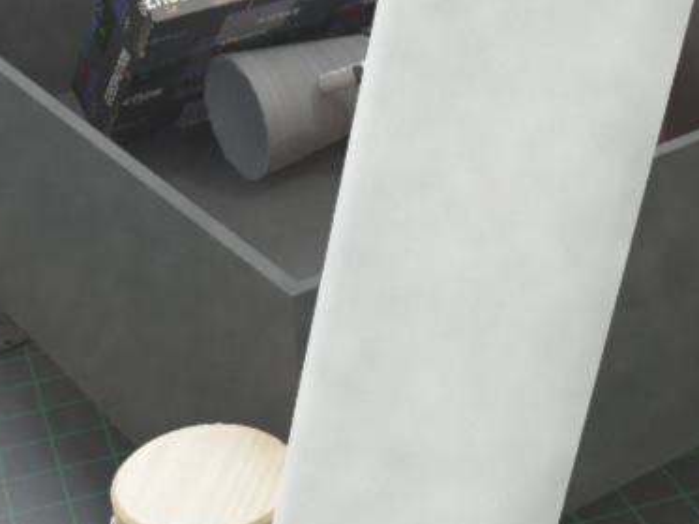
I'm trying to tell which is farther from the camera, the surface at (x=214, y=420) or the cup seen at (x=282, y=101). cup seen at (x=282, y=101)
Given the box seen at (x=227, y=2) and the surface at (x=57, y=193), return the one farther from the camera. box seen at (x=227, y=2)
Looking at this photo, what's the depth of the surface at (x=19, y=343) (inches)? 34.8
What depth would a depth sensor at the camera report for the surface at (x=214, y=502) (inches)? 22.3
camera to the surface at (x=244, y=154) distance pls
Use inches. 41.6
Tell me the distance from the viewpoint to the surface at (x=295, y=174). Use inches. 41.0
